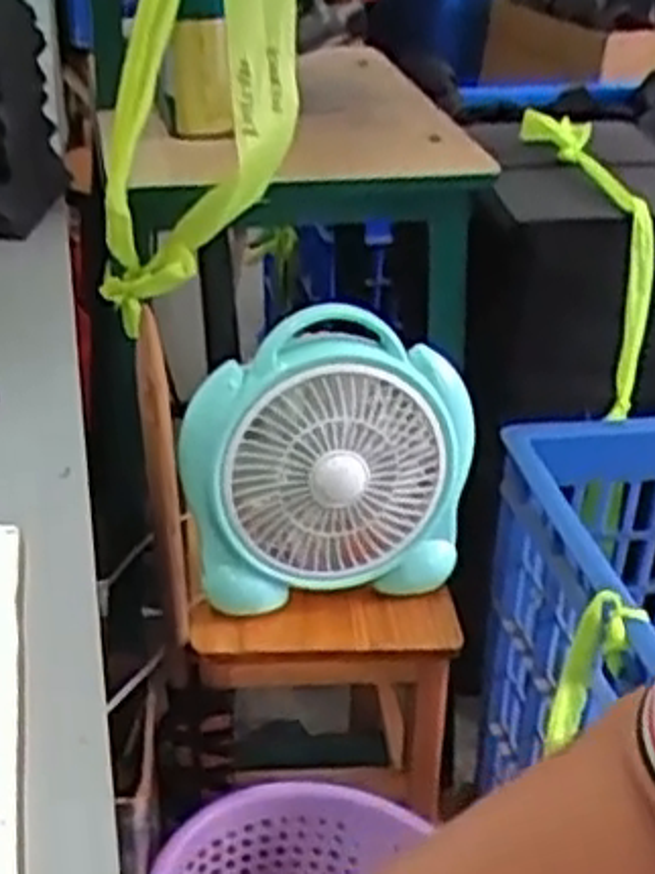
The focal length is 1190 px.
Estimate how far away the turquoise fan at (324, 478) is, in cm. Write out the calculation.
Opposite edges: (324, 302), (324, 592)
True size ≈ 24.0 cm
Apparent size = 592 - 302 = 290 px
Distance = focal length × true size / apparent size = 1190 × 24.0 / 290 = 98.5 cm
